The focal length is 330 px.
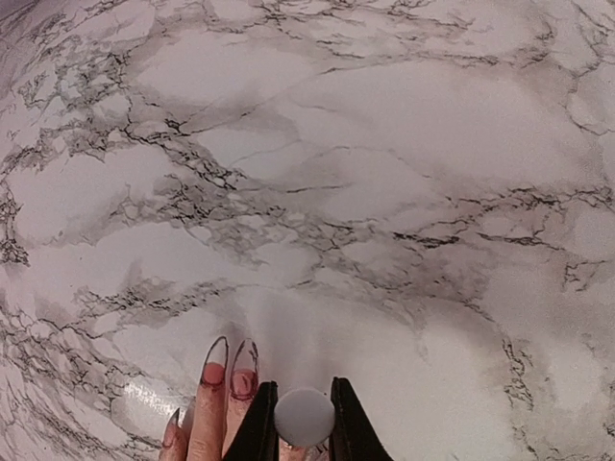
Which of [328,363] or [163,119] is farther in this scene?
[163,119]

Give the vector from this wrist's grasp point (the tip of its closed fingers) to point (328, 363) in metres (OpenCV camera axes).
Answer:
(0.012, 0.012, 0.053)

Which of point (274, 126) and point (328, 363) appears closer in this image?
point (328, 363)

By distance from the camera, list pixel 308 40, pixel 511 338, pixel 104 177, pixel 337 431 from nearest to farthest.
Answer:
pixel 337 431
pixel 511 338
pixel 308 40
pixel 104 177

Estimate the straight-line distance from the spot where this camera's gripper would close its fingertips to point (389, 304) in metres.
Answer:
0.07

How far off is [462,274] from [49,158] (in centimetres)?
30.6

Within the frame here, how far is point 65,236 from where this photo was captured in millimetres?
202

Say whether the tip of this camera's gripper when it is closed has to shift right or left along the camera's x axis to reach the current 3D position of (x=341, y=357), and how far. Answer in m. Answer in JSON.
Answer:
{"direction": "right", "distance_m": 0.018}

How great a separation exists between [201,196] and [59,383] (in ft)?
0.63

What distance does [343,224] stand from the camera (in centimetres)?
15.3

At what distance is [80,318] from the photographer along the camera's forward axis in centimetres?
19.0

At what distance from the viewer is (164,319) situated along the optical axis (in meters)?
0.17

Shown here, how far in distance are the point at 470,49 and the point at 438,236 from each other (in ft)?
0.35

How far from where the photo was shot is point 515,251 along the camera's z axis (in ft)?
0.43

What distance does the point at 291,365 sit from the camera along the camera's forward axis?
0.495 ft

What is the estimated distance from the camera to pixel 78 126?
0.21 metres

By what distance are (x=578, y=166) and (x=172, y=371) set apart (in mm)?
246

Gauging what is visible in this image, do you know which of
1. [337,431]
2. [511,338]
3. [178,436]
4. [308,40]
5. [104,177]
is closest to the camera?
[337,431]

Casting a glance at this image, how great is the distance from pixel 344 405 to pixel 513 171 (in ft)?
0.43

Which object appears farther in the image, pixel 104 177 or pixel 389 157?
pixel 104 177

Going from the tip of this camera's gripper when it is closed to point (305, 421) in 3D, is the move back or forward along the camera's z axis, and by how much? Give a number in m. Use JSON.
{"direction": "back", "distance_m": 0.023}

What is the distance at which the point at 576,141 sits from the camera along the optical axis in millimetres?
127

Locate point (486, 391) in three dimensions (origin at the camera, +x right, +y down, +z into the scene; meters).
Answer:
(0.088, 0.077, 0.126)

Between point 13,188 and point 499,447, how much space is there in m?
0.42

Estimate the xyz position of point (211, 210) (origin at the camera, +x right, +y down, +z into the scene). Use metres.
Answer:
(-0.046, -0.009, 0.172)

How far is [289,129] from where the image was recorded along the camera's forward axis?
16.6 cm

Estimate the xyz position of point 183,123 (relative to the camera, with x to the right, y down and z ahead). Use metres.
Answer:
(-0.070, -0.063, 0.184)
